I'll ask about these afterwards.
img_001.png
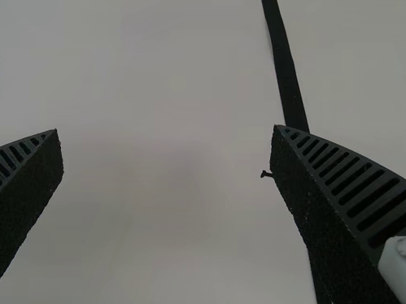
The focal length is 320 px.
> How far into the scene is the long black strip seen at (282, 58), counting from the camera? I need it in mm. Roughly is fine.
408 millimeters
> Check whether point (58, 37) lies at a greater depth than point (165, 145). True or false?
true
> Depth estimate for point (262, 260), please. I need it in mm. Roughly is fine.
263 millimeters
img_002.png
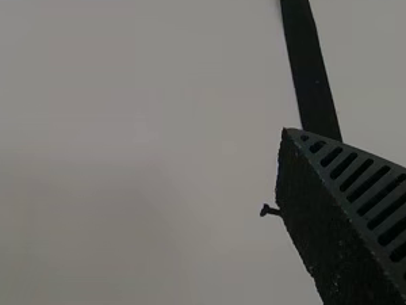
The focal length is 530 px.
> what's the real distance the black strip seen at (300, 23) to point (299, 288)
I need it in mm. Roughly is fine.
214 millimeters
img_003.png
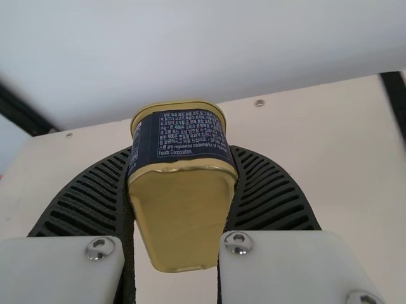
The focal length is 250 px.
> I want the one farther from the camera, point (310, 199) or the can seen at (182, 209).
point (310, 199)
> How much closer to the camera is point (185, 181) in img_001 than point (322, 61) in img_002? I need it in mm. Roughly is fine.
91 millimeters
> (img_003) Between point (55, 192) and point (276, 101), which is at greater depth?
point (55, 192)
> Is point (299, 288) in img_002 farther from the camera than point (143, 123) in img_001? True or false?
false
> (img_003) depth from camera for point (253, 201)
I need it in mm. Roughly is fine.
84 millimeters
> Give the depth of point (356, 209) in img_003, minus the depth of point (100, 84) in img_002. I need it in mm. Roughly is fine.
-104 millimeters
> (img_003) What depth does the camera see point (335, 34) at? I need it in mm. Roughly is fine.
362 millimeters
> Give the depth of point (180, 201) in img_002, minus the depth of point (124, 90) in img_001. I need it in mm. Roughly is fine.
-57 millimeters
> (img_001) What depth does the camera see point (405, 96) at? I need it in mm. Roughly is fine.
377 millimeters
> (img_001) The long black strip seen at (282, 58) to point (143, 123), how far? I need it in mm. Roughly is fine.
199 millimeters
